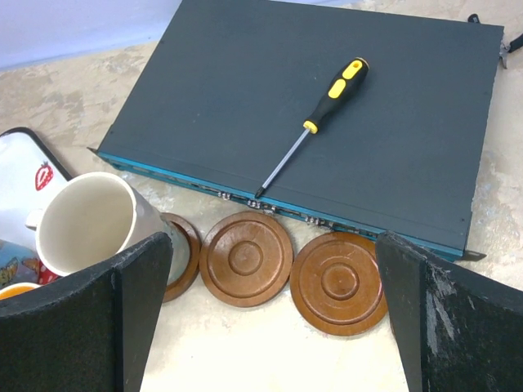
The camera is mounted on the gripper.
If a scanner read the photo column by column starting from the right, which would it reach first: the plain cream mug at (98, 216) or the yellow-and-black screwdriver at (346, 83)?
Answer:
The yellow-and-black screwdriver
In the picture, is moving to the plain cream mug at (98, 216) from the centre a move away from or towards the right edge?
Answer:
Away from
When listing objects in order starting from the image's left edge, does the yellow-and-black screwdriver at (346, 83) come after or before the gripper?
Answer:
After
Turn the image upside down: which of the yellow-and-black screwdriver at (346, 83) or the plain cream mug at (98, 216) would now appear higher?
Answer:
The plain cream mug
